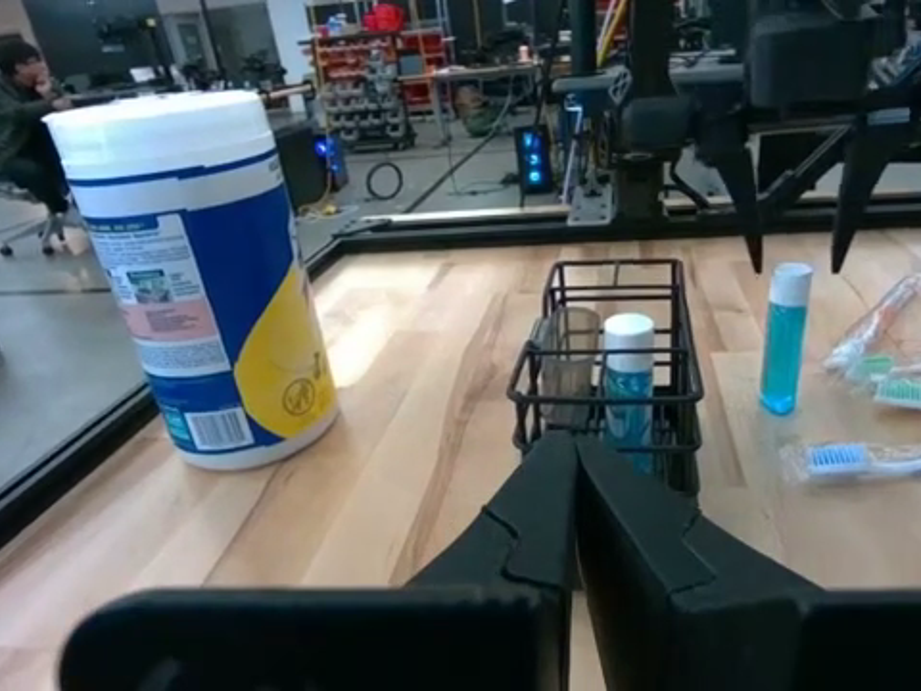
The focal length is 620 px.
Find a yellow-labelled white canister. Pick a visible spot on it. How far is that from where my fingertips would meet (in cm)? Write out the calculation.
Where the fingertips would meet: pixel (573, 461), depth ≈ 11.0 cm
Yellow-labelled white canister: pixel (194, 269), depth ≈ 33.8 cm
Ahead = object depth - fingertip depth = 33.8 - 11.0 = 22.8 cm
Right of the fingertips ≈ -18.6 cm
Down from the fingertips ≈ -6.4 cm
Total distance = √(ahead² + right² + down²) = √(22.8² + (-18.6)² + (-6.4)²) = 30.1 cm
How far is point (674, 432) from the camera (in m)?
0.322
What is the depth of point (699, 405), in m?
0.420
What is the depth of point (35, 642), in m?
0.304
